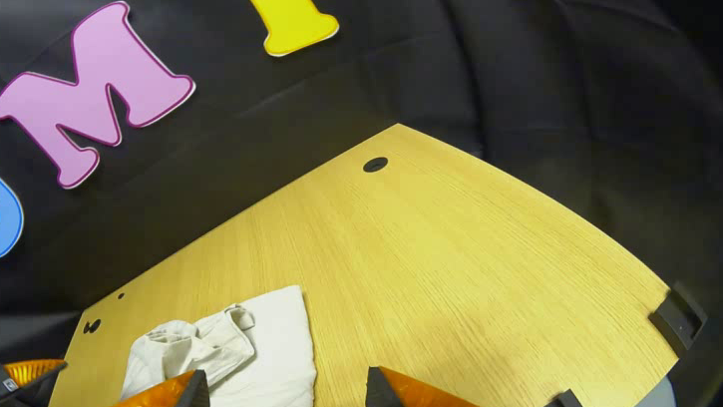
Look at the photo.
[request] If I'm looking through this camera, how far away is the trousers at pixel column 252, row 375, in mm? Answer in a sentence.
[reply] The z-distance from the camera to the trousers at pixel column 252, row 375 is 321 millimeters.
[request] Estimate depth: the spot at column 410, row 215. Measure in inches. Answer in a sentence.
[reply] From where the picture was taken, the spot at column 410, row 215 is about 20.5 inches away.
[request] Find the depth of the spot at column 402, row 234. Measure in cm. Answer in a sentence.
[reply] The distance between the lens and the spot at column 402, row 234 is 49.1 centimeters.
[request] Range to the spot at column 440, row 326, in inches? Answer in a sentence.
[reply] The spot at column 440, row 326 is at a depth of 13.0 inches.
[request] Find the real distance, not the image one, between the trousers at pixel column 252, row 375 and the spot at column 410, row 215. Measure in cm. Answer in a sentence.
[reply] Measured in 3D, the distance from the trousers at pixel column 252, row 375 to the spot at column 410, row 215 is 35.8 centimeters.
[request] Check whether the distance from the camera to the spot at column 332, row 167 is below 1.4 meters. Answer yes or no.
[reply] yes
